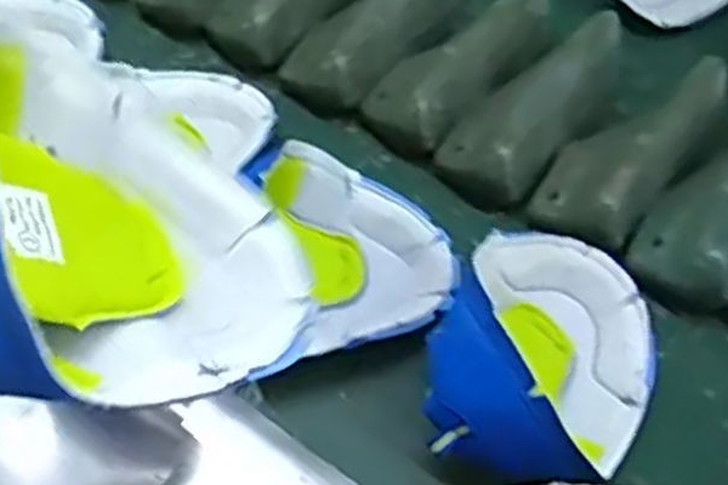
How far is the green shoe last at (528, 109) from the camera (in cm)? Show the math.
Edge pixels: (449, 184), (618, 16)
Actual size ≈ 21.3 cm
Size in the image = sqrt((618 - 449)^2 + (184 - 16)^2) = 238 px
Focal length ≈ 930 px
Depth = focal length * actual size / size in the image = 930 * 21.3 / 238 = 83.2 cm
